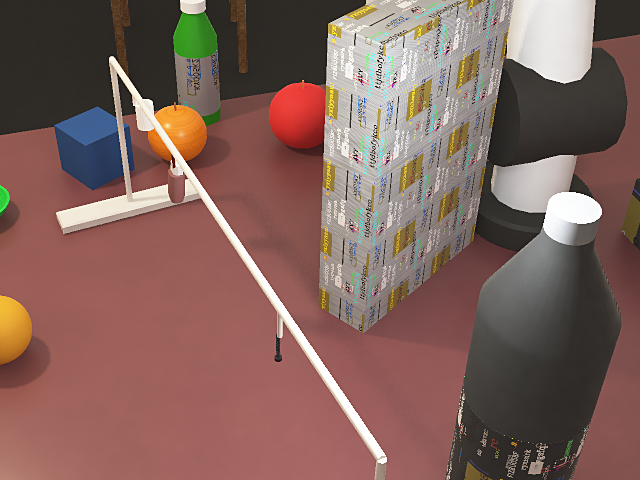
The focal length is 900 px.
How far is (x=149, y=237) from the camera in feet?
3.21

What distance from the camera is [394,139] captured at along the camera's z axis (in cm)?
75.4

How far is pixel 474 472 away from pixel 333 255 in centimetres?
28.2

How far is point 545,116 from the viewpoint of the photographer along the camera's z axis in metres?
0.88

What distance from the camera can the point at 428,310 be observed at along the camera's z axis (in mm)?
900

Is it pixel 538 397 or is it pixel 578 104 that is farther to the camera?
pixel 578 104

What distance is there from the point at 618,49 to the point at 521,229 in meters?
0.55

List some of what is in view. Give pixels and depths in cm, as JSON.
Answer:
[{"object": "plug", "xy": [176, 184], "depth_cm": 79.5}, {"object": "cube", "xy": [93, 147], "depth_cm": 101.5}]

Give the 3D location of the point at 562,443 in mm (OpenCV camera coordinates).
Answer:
(156, 131, 582)

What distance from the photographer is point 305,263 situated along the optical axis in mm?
951

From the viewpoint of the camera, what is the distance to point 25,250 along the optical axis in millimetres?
956

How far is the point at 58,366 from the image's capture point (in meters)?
0.83

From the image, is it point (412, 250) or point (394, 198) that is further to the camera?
point (412, 250)

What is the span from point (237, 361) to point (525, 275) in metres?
0.38

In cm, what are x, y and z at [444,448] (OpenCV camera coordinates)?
(10.6, 17.7, 76.7)

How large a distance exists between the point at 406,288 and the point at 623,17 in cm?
278.4

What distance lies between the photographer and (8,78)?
2.86m
